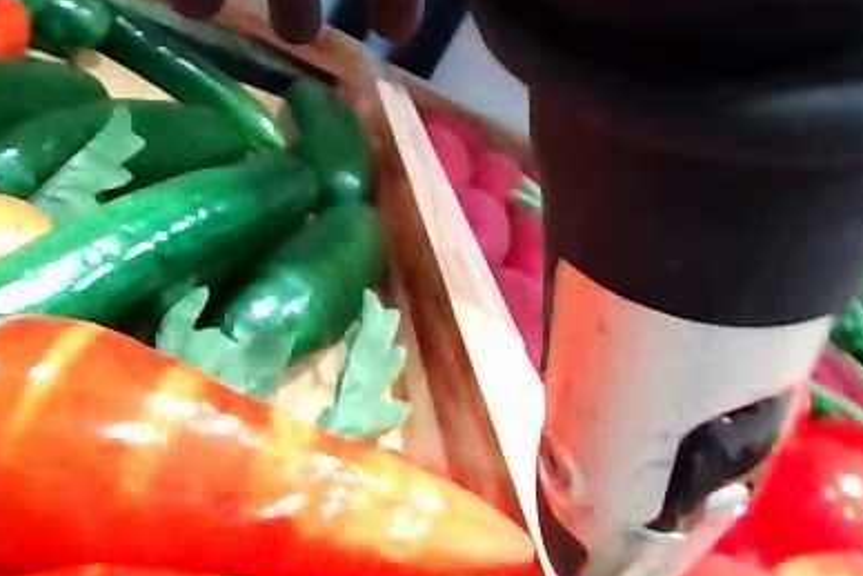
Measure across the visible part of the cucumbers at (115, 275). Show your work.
Real span ~ 3.4 cm
Edge pixels: (91, 212), (130, 312)
Span in the image = sqrt((130 - 91)**2 + (312 - 212)**2) = 107 px
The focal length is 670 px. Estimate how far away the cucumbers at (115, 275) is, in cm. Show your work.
Depth = focal length * real span / span in the image = 670 * 3.4 / 107 = 21.3 cm
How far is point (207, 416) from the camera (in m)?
0.132
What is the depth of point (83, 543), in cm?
12.1
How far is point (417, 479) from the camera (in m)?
0.143
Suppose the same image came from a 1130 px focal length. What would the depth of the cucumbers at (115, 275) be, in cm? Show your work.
Depth = focal length * real span / span in the image = 1130 * 3.4 / 107 = 35.9 cm
